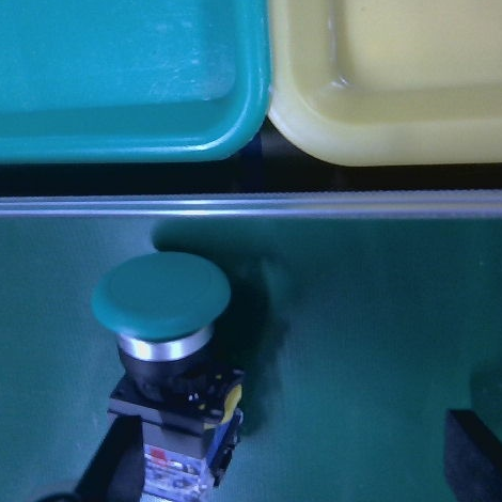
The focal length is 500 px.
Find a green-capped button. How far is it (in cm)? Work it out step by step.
Location: (160, 296)
Opposite edges: (93, 296), (229, 296)
Size in the image = 229 - 93 = 136 px
Actual size: about 4.0 cm
Distance from the camera = focal length * actual size / size in the image = 500 * 4.0 / 136 = 14.7 cm
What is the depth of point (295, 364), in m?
0.161
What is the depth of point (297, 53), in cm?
17.0
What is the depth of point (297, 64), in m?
0.170
